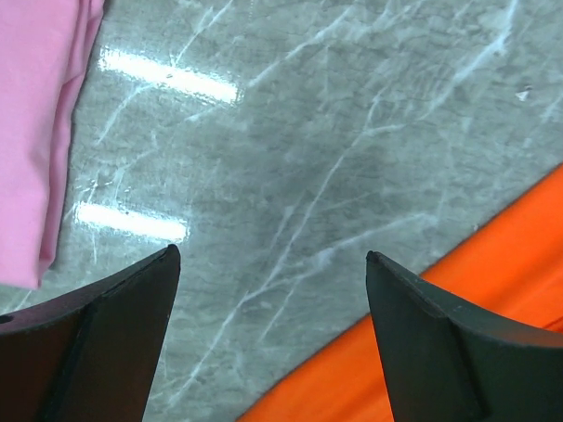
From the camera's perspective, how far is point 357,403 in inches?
11.28

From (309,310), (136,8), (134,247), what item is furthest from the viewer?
(309,310)

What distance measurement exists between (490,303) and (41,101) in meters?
0.336

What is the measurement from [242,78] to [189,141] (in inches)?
2.08

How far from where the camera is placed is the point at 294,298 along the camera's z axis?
0.895 ft

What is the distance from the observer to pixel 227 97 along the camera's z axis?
23.4 cm

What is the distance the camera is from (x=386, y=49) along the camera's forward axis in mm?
240

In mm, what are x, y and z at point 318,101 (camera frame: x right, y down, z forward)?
(24, -73, 242)

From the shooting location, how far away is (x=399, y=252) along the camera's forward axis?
0.904ft

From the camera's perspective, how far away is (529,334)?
0.067 metres

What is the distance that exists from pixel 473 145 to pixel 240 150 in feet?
0.555

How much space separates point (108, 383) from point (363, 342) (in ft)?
0.743

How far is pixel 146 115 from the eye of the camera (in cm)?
23.0

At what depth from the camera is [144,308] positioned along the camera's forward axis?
0.115 meters

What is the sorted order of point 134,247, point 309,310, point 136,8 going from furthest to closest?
point 309,310, point 134,247, point 136,8

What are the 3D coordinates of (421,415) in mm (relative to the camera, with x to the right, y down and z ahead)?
(34, 50, 87)

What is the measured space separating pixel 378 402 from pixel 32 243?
0.889 feet

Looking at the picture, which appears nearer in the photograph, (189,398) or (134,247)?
(134,247)

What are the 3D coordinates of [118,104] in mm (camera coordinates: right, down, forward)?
(-101, -66, 226)

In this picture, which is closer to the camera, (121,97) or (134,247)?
(121,97)

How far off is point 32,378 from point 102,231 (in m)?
0.193

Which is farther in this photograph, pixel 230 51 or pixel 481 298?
pixel 481 298

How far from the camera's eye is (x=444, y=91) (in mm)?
251
